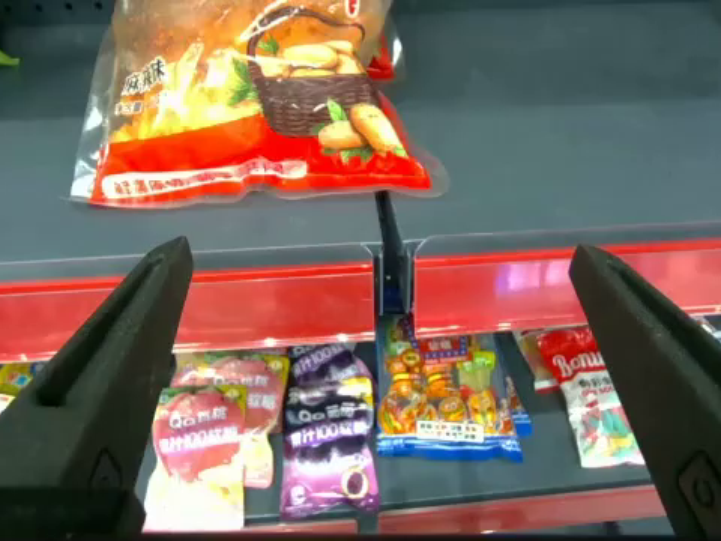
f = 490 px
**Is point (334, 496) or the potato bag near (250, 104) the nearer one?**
the potato bag near (250, 104)

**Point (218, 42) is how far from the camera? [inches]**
9.2 inches

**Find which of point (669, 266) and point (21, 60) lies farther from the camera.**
point (21, 60)

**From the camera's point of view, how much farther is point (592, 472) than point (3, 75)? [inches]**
8.0 inches

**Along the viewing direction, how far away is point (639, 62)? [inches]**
14.2 inches

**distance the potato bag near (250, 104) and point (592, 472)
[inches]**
20.6 inches

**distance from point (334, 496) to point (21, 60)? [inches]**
18.7 inches

